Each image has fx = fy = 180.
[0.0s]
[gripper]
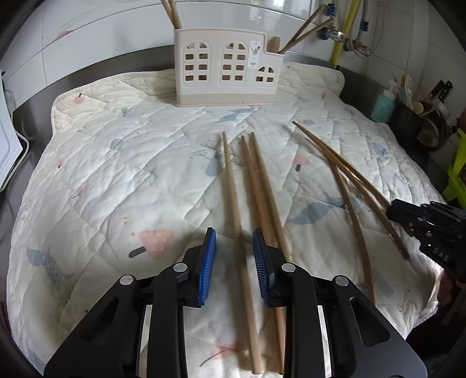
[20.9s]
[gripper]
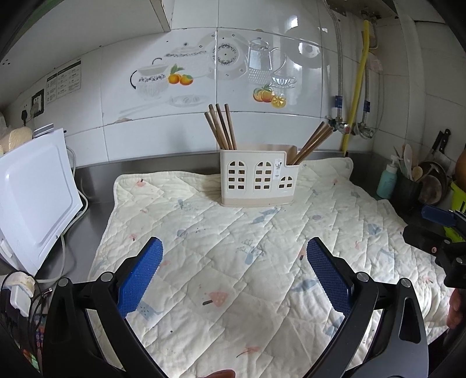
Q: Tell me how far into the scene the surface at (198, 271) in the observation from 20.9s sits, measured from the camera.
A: I'd say 26.1cm.
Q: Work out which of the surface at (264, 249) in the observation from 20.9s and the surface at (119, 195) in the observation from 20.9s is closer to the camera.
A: The surface at (264, 249) in the observation from 20.9s.
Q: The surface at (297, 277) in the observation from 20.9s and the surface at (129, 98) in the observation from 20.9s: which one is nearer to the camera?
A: The surface at (297, 277) in the observation from 20.9s.
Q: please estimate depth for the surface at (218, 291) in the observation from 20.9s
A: Its depth is about 23.0cm.
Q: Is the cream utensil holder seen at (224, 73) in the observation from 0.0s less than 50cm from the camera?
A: yes
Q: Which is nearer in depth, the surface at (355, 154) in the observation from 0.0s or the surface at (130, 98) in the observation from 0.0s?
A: It's the surface at (355, 154) in the observation from 0.0s.
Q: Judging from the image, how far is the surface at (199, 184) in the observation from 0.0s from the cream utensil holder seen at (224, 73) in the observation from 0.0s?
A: About 20.9cm.
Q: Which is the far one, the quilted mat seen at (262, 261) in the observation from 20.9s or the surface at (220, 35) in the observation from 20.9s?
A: The surface at (220, 35) in the observation from 20.9s, by depth.
